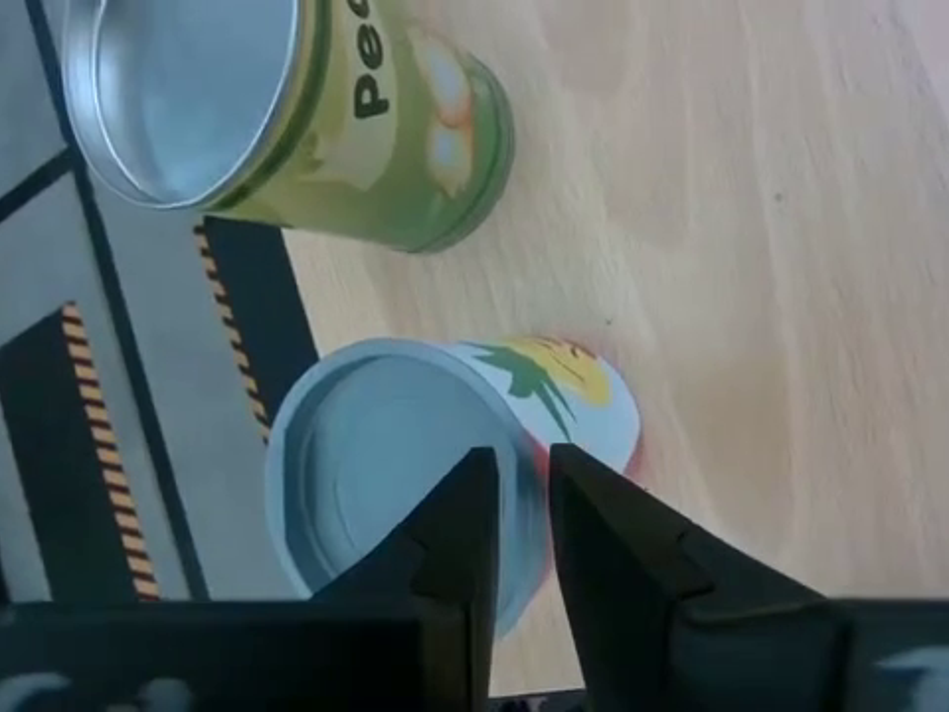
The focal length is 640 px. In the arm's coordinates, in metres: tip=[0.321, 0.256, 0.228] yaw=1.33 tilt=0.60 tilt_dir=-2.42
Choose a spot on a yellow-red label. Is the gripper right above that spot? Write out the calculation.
Yellow-red label: pixel (600, 406)
Where the gripper would land: (598, 442)
Offset right in the picture ≈ -0.003 m
Offset up in the picture ≈ 0.008 m
Picture right, in the arm's axes = (cos(yaw), sin(yaw)) = (cos(1.33), sin(1.33)) = (0.238, 0.971)
Picture up, in the arm's axes = (-sin(yaw), cos(yaw)) = (-0.971, 0.238)
Move = offset right × picture right + offset up × picture up = -0.003 × (0.238, 0.971) + 0.008 × (-0.971, 0.238) = (-0.008, -0.001) m
Goal = tip + move = (0.321, 0.256) + (-0.008, -0.001) = (0.313, 0.255) m
Length of the move = √((-0.008)² + (-0.001)²) = 0.008 m
Lined up (within 0.02 m)? 0.008 < 0.02, so yes
